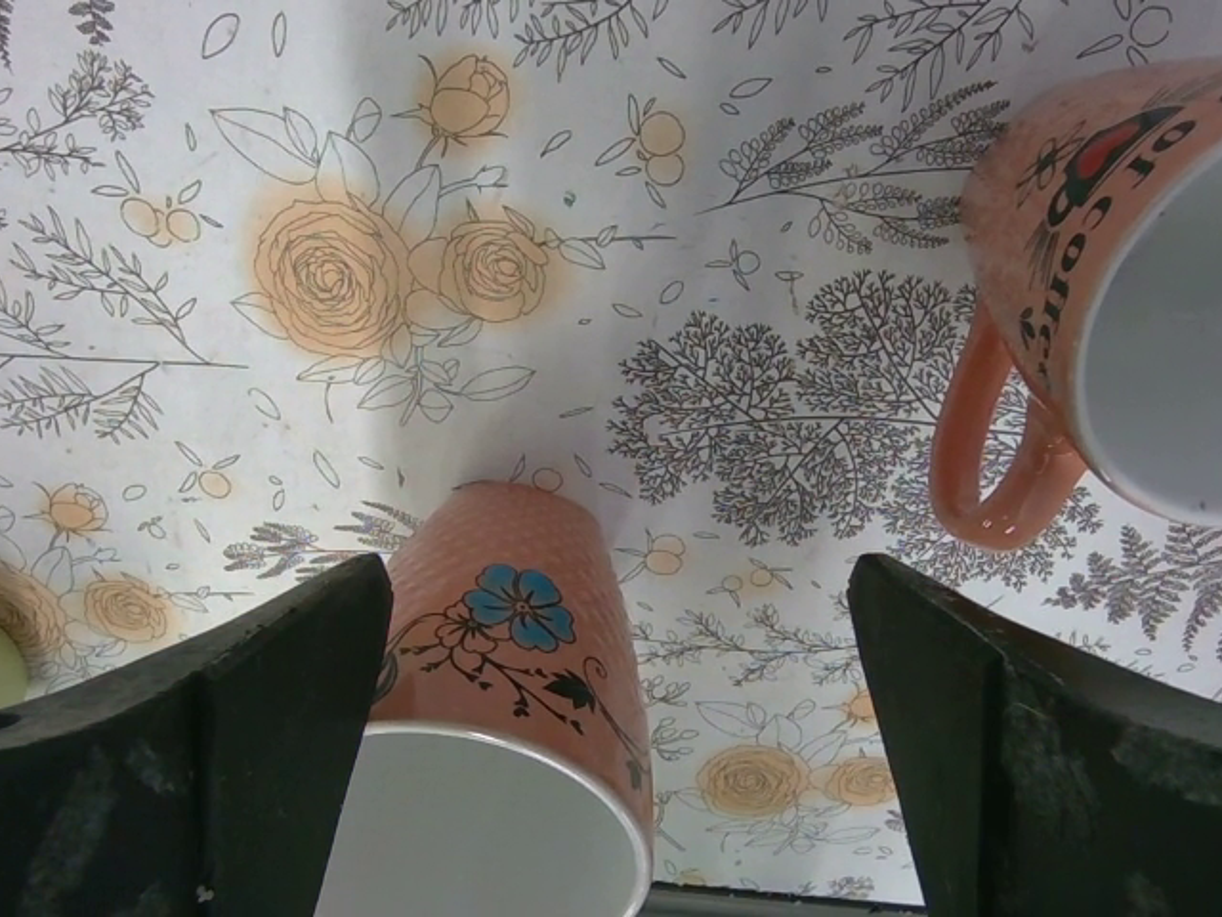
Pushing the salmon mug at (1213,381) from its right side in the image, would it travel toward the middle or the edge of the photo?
The middle.
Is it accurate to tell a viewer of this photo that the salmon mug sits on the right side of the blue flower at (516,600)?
Yes.
